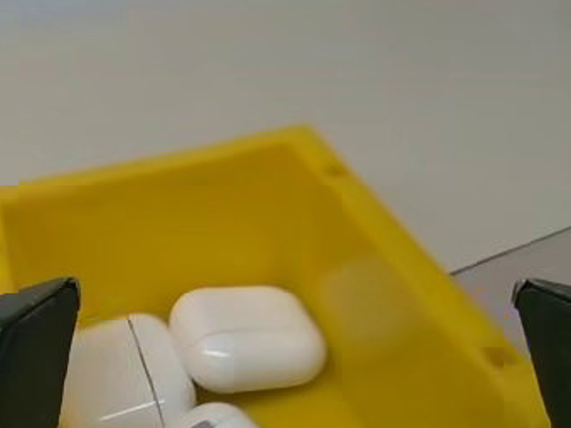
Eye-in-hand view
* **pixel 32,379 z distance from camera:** 7.5 centimetres
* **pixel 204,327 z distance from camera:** 22.4 centimetres
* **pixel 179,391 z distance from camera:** 20.8 centimetres
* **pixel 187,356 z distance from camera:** 22.0 centimetres
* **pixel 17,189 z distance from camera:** 21.8 centimetres
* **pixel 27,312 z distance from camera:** 7.8 centimetres
